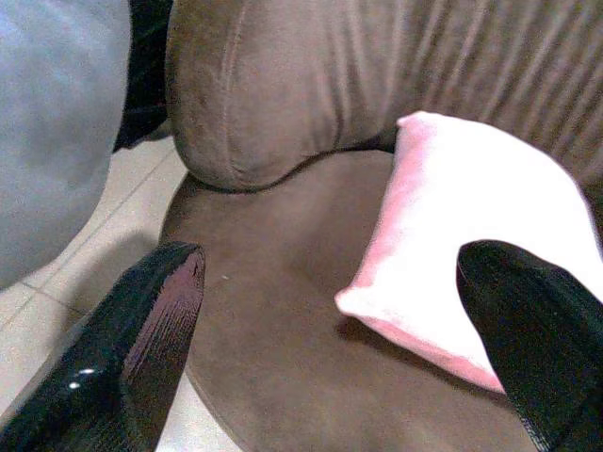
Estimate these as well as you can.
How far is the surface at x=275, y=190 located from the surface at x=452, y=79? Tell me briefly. approx 30.7 cm
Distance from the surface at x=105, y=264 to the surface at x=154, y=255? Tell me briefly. ~89.2 cm
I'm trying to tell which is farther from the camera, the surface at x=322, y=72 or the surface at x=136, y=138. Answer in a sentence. That would be the surface at x=136, y=138.
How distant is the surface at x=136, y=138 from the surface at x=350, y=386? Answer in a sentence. I'd say 91.2 cm.
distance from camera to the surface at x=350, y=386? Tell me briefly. Approximately 41.2 cm.
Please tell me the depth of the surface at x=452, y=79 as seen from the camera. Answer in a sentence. It's roughly 56.1 cm from the lens.
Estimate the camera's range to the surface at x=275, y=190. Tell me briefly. 56.5 cm.
